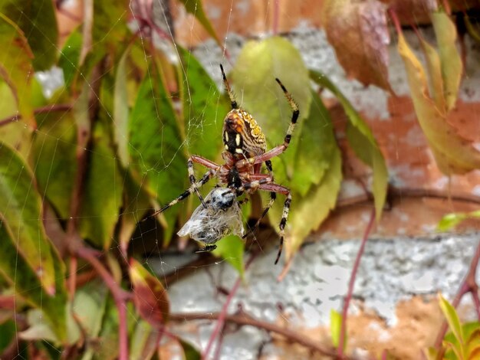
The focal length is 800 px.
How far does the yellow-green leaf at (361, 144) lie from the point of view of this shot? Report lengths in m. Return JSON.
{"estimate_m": 0.26}

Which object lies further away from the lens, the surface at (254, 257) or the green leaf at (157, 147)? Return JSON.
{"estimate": "surface at (254, 257)"}

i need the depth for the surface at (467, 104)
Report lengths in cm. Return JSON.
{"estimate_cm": 26}

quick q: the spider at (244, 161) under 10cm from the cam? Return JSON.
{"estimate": false}

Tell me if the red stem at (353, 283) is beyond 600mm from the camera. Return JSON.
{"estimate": false}

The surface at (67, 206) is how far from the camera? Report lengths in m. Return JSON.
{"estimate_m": 0.25}

